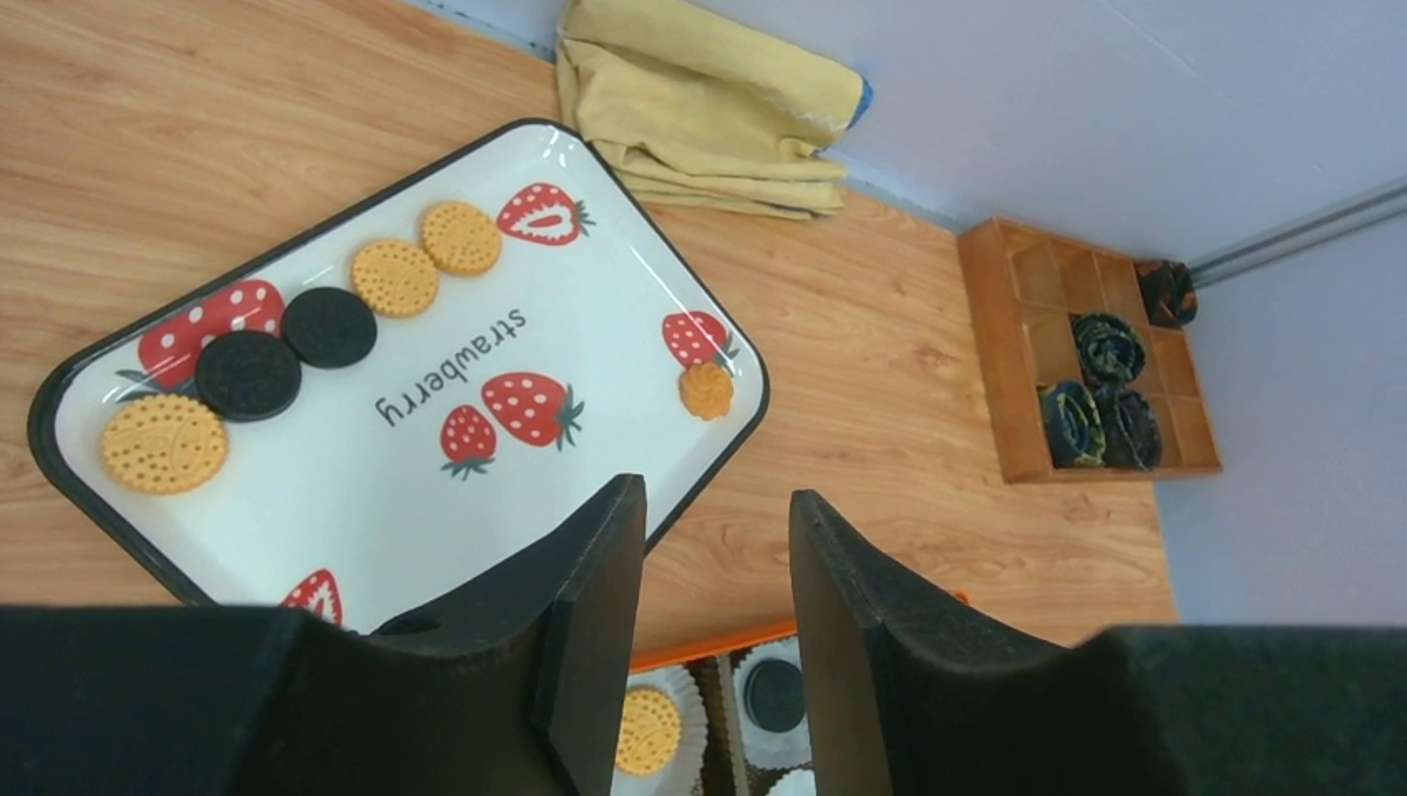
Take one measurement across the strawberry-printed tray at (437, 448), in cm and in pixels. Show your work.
True span ~ 35.7 cm
Edge pixels: (146, 565), (692, 273)
Span in the image = sqrt((692 - 146)**2 + (565 - 273)**2) = 619 px
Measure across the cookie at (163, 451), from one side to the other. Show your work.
True span ~ 4.7 cm
Edge pixels: (163, 395), (163, 493)
Span in the image = 493 - 395 = 98 px
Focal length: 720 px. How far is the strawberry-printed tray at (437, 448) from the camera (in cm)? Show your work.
Distance = focal length * true span / span in the image = 720 * 35.7 / 619 = 41.5 cm
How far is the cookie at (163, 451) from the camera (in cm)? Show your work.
Distance = focal length * true span / span in the image = 720 * 4.7 / 98 = 34.5 cm
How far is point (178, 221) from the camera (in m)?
0.369
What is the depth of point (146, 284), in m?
0.354
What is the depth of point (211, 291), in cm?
36.0
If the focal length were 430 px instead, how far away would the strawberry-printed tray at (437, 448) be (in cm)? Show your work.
Distance = focal length * true span / span in the image = 430 * 35.7 / 619 = 24.8 cm
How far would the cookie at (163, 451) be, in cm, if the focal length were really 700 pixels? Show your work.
Distance = focal length * true span / span in the image = 700 * 4.7 / 98 = 33.6 cm
